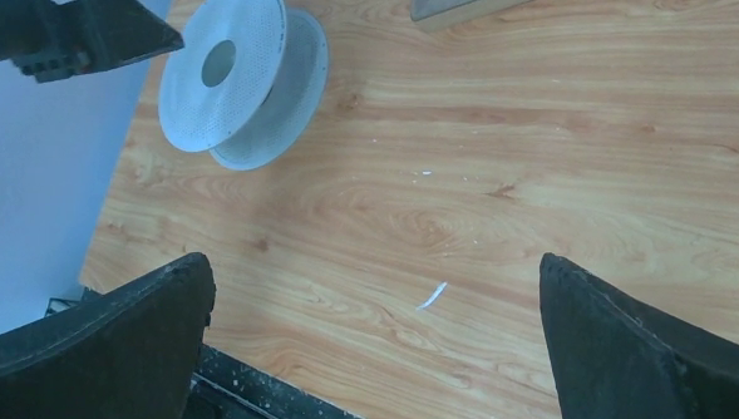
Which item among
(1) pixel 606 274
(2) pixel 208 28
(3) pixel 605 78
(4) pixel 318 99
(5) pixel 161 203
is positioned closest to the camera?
(1) pixel 606 274

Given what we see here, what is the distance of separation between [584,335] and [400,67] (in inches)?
17.01

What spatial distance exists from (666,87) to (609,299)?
0.322 meters

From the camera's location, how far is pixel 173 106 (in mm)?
601

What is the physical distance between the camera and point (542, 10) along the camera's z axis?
0.434 meters

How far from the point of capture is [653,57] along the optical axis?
1.221ft

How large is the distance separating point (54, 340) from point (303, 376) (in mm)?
415

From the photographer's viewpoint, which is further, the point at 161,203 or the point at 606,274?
the point at 161,203

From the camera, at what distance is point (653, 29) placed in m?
0.377

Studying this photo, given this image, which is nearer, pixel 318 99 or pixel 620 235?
pixel 620 235

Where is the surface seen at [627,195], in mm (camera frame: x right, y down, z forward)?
(177, -10, 360)

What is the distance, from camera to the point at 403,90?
500mm

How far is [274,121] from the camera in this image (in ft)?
1.877

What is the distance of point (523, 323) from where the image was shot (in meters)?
0.381

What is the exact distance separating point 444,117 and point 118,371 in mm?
397

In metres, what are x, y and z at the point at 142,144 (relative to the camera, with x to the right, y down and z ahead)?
(-0.312, -0.089, 0.751)

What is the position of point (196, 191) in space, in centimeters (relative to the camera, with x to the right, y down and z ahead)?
(-20.5, -2.2, 64.9)

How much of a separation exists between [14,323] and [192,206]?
1.080ft

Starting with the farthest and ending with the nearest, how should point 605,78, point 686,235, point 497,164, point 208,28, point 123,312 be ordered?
point 208,28 > point 497,164 > point 605,78 > point 686,235 > point 123,312

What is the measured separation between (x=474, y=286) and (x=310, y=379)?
0.575 ft

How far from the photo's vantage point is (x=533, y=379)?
368 millimetres

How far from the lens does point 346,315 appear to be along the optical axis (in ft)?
1.554

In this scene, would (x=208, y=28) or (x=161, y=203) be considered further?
(x=161, y=203)
